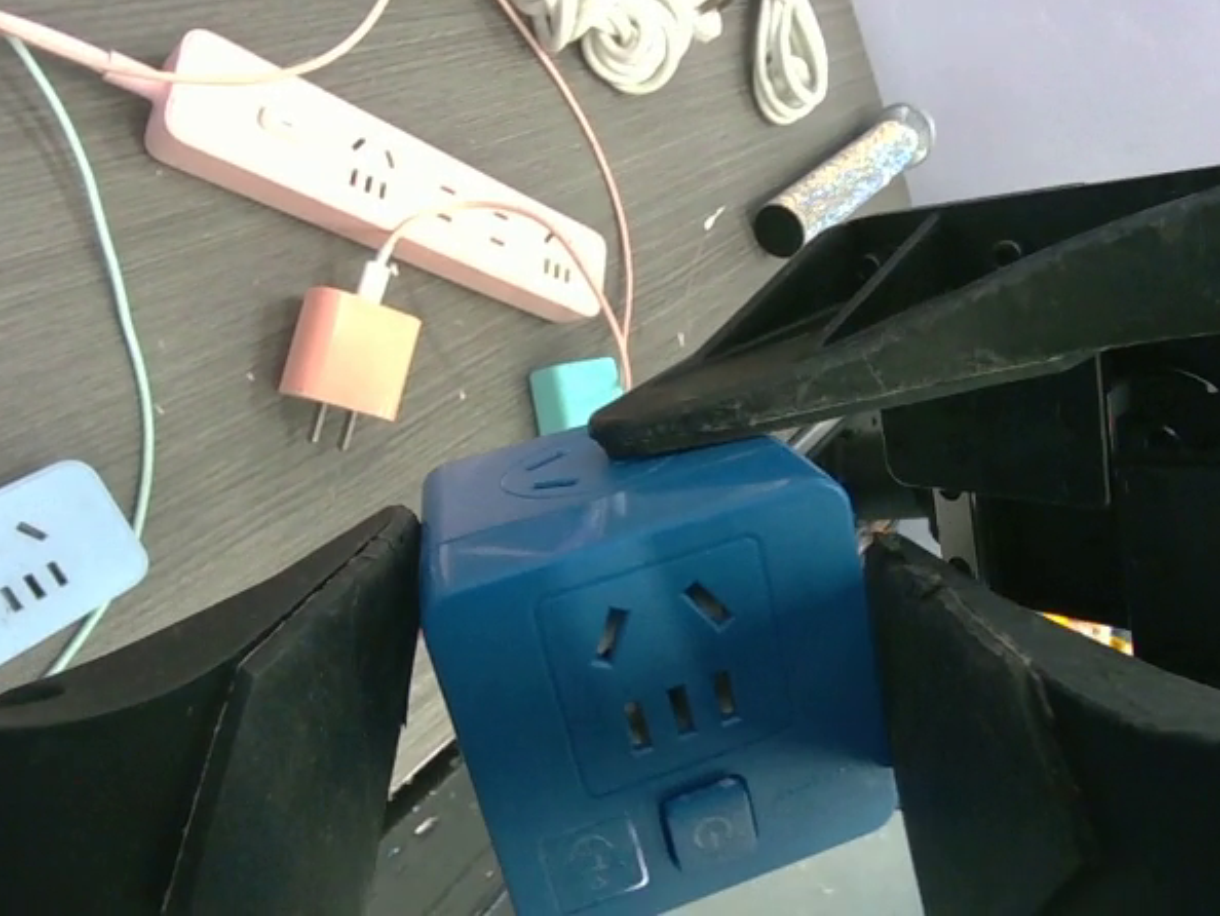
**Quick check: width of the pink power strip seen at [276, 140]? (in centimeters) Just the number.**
4.8

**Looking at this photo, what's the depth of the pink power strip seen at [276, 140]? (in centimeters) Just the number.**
32.2

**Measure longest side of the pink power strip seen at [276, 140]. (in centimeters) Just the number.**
20.1

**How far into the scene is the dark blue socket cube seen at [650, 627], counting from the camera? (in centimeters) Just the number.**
11.5

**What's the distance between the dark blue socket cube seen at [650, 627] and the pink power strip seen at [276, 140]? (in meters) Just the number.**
0.282

